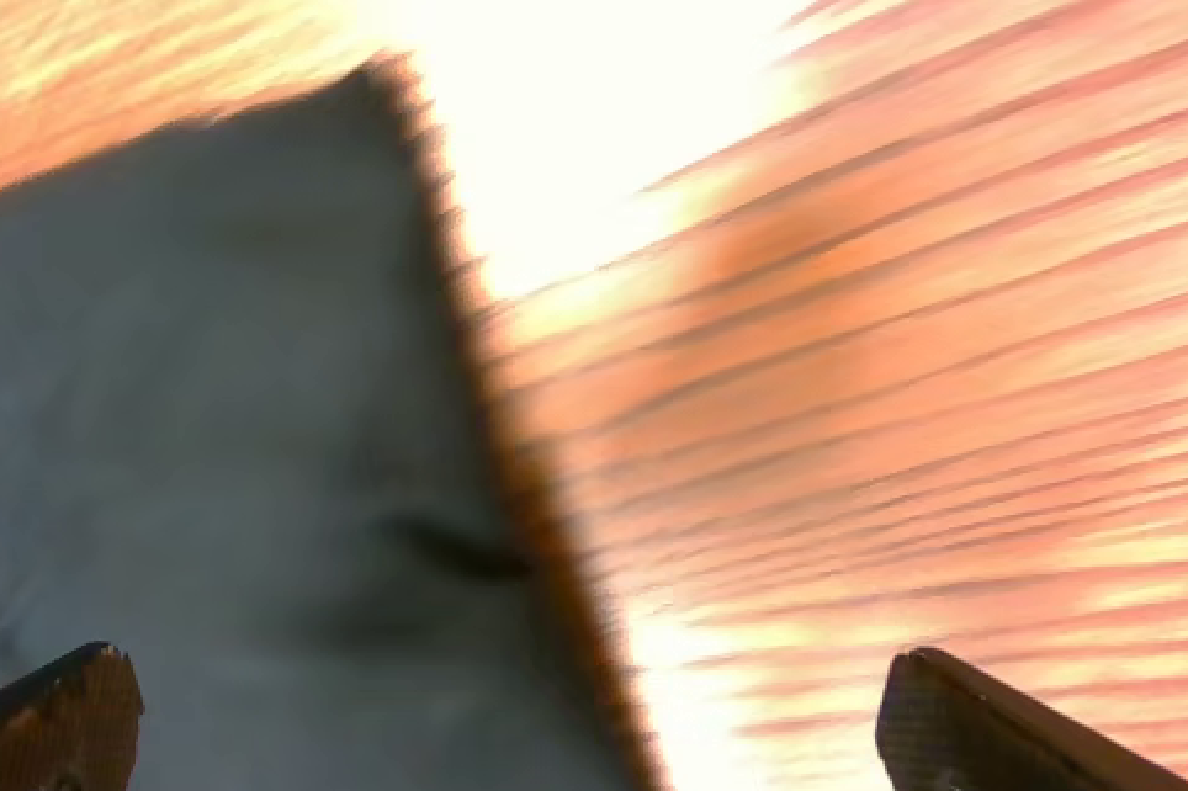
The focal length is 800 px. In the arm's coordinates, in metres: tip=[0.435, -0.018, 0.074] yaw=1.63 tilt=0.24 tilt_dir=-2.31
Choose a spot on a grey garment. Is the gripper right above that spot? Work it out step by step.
Grey garment: at (107, 422)
Where the gripper would land: (572, 464)
Gap right in the image ≈ -0.113 m
Gap up in the image ≈ 0.003 m
Image right, in the arm's axes = (cos(yaw), sin(yaw)) = (cos(1.63), sin(1.63)) = (-0.059, 0.998)
Image up, in the arm's axes = (-sin(yaw), cos(yaw)) = (-0.998, -0.059)
Move = gap right × image right + gap up × image up = -0.113 × (-0.059, 0.998) + 0.003 × (-0.998, -0.059) = (0.004, -0.113) m
New position = tip + move = (0.435, -0.018) + (0.004, -0.113) = (0.439, -0.131) m
Distance to move = √(0.004² + (-0.113)²) = 0.113 m
Lined up (within 0.02 m)? 0.113 ≥ 0.02, so no
